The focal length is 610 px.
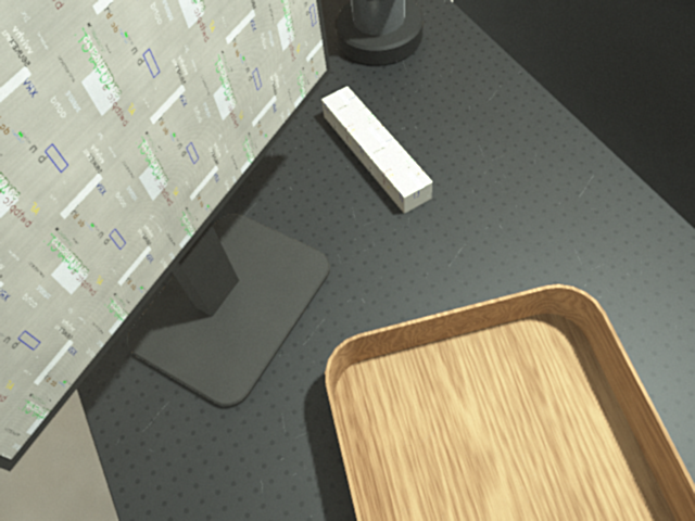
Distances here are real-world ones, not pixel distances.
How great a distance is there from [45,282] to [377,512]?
0.376 metres

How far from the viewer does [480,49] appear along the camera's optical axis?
0.932 metres

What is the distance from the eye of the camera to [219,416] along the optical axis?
67.4 cm

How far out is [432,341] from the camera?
69.3 centimetres

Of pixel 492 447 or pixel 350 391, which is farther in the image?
pixel 350 391

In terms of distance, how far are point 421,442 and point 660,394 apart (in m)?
0.256

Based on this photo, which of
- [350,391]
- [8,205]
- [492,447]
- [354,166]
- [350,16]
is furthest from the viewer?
[350,16]

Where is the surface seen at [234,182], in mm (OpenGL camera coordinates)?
(-116, 80, -630)

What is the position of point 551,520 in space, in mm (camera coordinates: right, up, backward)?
(196, -250, -590)

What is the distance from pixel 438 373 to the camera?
67.4cm

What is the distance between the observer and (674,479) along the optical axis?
563 mm

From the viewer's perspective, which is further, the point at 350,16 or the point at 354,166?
the point at 350,16

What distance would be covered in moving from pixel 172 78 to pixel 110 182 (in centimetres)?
9.6

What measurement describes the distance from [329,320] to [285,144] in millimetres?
284

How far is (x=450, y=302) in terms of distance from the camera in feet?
2.363

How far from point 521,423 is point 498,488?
71mm

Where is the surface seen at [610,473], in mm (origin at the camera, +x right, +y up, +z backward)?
(260, -211, -607)

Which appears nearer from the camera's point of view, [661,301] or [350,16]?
[661,301]

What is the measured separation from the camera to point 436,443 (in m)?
0.636

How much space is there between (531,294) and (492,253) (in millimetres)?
110

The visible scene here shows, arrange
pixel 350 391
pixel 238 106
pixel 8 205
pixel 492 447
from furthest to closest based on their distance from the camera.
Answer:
pixel 350 391
pixel 492 447
pixel 238 106
pixel 8 205

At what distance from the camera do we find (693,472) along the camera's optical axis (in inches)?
23.76

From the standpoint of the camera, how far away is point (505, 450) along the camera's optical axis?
62.6cm
